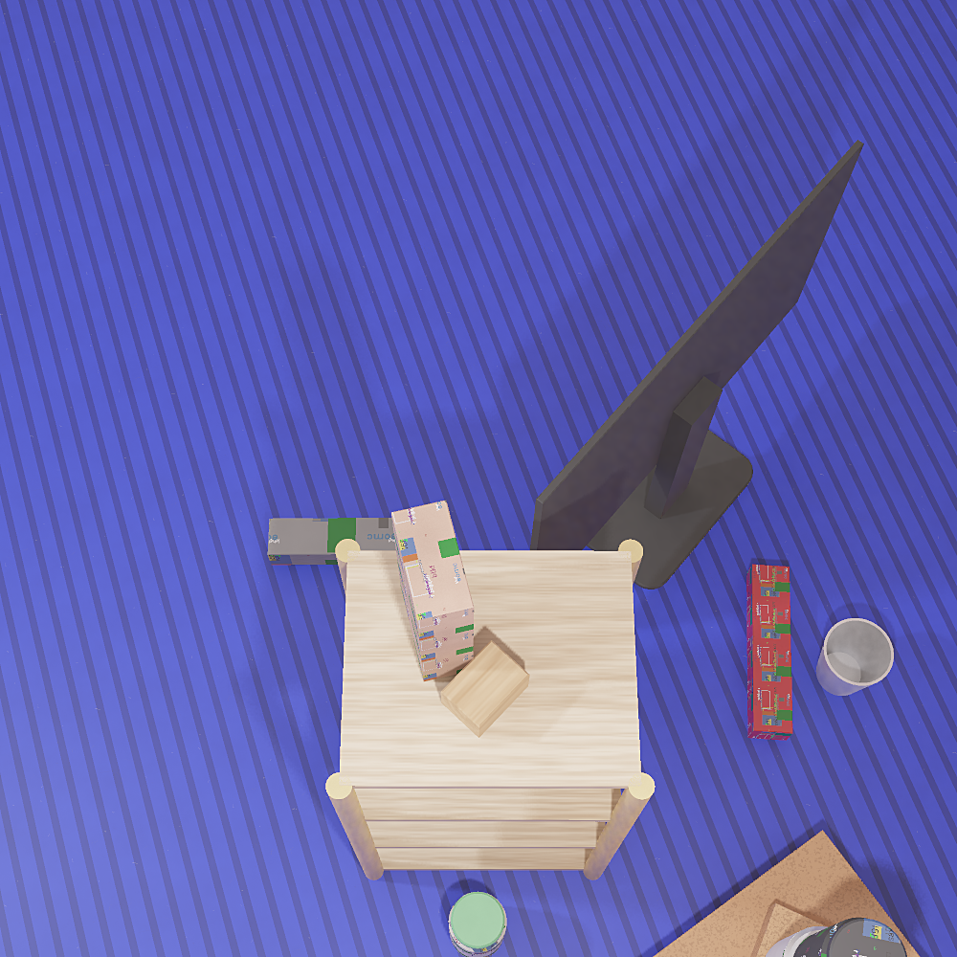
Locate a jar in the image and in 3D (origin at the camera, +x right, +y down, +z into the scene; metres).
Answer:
(477,924), at (-0.001, 0.457, 1.468)

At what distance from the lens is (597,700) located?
1185mm

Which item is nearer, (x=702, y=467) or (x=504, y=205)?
(x=702, y=467)

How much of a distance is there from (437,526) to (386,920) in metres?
0.69

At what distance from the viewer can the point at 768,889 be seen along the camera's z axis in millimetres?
1505

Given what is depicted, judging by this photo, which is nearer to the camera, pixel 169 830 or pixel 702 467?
pixel 169 830

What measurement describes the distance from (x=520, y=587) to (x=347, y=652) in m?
0.16

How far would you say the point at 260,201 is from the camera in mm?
1944

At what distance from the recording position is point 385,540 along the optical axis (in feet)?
5.62

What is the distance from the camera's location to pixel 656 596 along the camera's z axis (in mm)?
1728

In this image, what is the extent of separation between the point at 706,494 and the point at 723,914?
51.5 cm

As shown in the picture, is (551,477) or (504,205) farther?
(504,205)

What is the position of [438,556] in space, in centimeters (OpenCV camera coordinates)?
(-2.9, 5.7, 105.2)

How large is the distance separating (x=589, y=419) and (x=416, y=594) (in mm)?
817

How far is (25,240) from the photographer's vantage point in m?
1.92

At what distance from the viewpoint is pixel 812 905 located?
4.917 feet

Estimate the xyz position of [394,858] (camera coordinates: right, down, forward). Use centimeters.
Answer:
(-9.3, 42.3, 159.5)

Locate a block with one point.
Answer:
(484, 688)

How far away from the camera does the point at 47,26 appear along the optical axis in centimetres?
205.7
